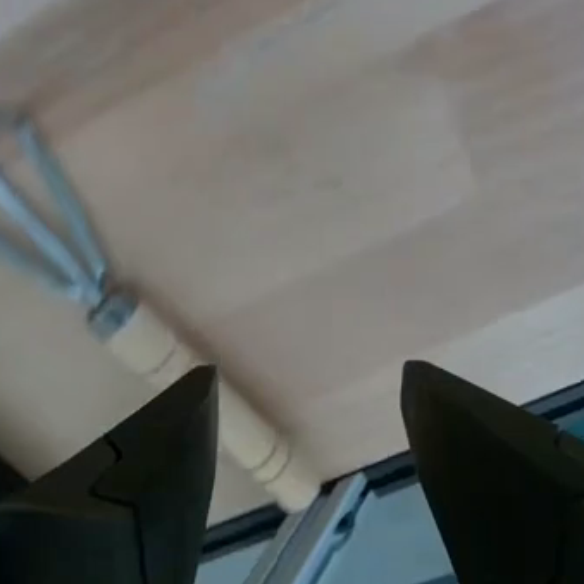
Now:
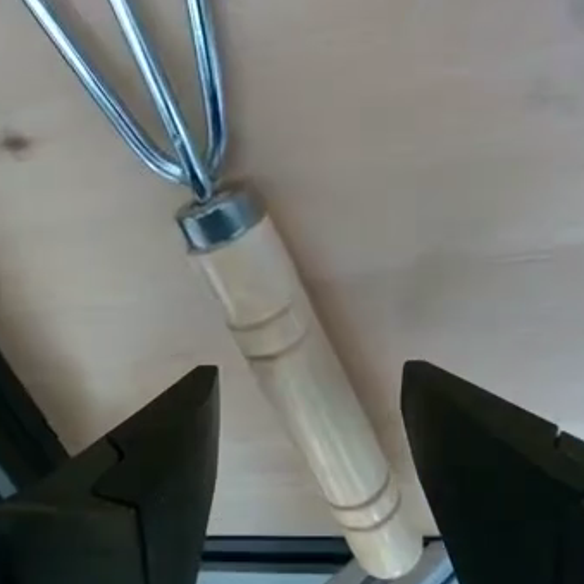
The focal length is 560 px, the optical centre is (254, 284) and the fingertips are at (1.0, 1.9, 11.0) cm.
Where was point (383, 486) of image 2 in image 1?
[274, 446]
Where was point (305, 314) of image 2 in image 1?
[187, 352]
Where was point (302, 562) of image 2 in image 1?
[258, 532]
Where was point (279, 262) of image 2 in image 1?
[159, 326]
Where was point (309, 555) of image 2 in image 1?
[260, 524]
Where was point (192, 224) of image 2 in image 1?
[99, 320]
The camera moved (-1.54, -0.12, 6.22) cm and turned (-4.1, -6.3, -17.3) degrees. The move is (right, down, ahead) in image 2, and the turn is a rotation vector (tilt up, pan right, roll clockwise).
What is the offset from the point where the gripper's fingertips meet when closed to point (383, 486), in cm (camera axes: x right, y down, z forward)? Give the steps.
Same point in image 1: (274, 446)
Lens distortion: small
With the camera's turn undone = (274, 446) rotated by (4.1, 6.3, 17.3) degrees = (292, 412)
Shift in x = 292 - 383 = -91 px
Pixels from centre = 292 - 254 = 38 px
Depth = (focal length · move right - pixels from centre · move ahead) / shift = (560 · (-1.54) - 38 · 6.22) / (-91) = (-862.4 - 236.36) / (-91) = -1098.76 / (-91) = 12.1 cm
Right of the camera = (x - centre x) · depth / focal length = (383 - 254) · 12.1 / 560 = 2.8 cm
Down from the camera = (y - centre y) · depth / focal length = (486 - 284) · 12.1 / 560 = 4.4 cm
From the fingertips = (right, down, depth) - fingertips = (2.8, 4.4, 12.1) - (1.0, 1.9, 11.0) = (1.8, 2.5, 1.1) cm
Between the fingers? no
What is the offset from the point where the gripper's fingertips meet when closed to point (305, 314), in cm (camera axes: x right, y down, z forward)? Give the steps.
Same point in image 1: (187, 352)
Lens distortion: small
With the camera's turn undone = (187, 352) rotated by (4.1, 6.3, 17.3) degrees = (237, 298)
Shift in x = 237 - 305 = -68 px
Pixels from centre = 237 - 254 = -17 px
Depth = (focal length · move right - pixels from centre · move ahead) / shift = (560 · (-1.54) - (-17) · 6.22) / (-68) = (-862.4 - (-105.74)) / (-68) = -756.66 / (-68) = 11.1 cm
Right of the camera = (x - centre x) · depth / focal length = (305 - 254) · 11.1 / 560 = 1.0 cm
Down from the camera = (y - centre y) · depth / focal length = (314 - 284) · 11.1 / 560 = 0.6 cm
From the fingertips = (right, down, depth) - fingertips = (1.0, 0.6, 11.1) - (1.0, 1.9, 11.0) = (0.0, -1.3, 0.1) cm
Between the fingers? maybe
